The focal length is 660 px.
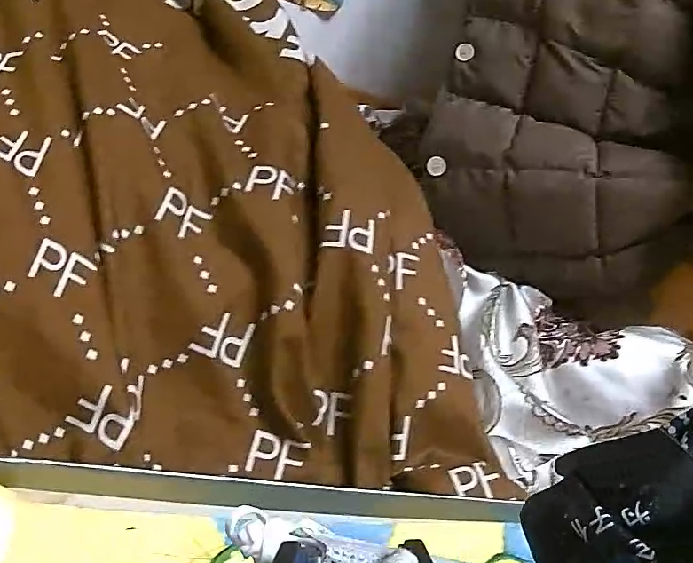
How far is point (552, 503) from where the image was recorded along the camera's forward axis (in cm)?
20.0

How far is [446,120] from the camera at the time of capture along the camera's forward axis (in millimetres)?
687

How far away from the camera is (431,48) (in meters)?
0.978

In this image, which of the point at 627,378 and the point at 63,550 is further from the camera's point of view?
the point at 627,378

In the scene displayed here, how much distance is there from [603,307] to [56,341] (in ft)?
1.671

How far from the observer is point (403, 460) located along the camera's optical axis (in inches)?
15.03

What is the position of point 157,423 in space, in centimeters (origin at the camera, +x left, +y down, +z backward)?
(9.8, 7.1, -33.0)

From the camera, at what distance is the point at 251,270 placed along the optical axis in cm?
37.0

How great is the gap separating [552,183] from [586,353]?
0.169 metres

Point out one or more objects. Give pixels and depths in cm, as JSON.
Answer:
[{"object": "floral satin cloth", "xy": [594, 364], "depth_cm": 53.1}, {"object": "brown quilted jacket", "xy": [656, 53], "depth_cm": 59.3}, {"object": "black sock", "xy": [620, 519], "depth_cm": 18.4}, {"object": "open shallow box", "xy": [168, 477], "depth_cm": 27.4}]

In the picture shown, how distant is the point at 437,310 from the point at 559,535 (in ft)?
0.770

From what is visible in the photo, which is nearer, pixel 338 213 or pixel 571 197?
pixel 338 213

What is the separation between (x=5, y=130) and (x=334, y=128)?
0.213m

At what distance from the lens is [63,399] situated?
0.969 feet

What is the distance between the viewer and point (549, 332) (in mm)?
593

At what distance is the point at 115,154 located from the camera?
35.4cm

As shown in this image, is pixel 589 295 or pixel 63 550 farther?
pixel 589 295

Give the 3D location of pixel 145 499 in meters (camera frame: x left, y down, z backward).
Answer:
(0.090, 0.093, -0.272)
